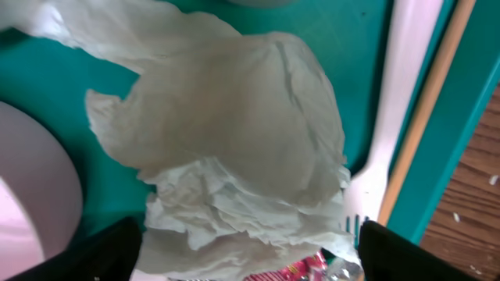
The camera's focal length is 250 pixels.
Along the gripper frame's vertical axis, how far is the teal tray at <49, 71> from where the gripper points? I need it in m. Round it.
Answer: 0.05 m up
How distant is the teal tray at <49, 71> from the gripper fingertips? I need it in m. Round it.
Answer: 0.12 m
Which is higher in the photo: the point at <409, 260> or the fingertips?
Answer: The fingertips
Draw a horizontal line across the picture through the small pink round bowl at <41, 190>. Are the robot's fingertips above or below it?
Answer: Below
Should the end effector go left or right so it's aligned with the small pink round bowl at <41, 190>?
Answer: Left
